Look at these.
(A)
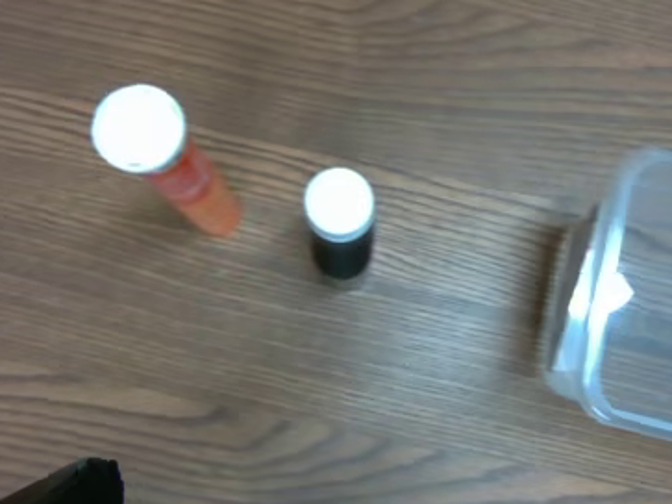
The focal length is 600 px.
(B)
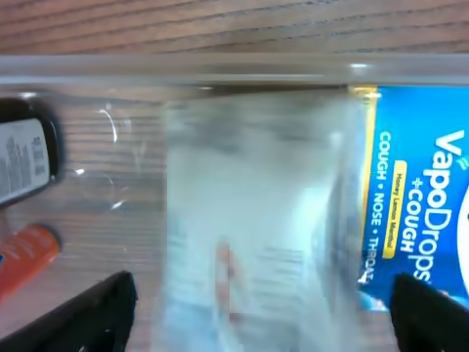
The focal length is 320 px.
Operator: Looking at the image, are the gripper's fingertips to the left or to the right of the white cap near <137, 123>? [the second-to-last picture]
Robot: right
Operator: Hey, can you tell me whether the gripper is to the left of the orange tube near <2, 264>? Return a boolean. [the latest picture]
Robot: false
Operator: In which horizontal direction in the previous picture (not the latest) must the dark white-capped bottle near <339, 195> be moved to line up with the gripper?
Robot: right
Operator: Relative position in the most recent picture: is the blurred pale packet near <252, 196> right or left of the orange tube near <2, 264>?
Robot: right
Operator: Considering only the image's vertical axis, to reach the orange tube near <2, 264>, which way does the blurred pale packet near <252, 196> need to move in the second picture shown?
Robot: down
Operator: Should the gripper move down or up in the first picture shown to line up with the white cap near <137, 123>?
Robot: up
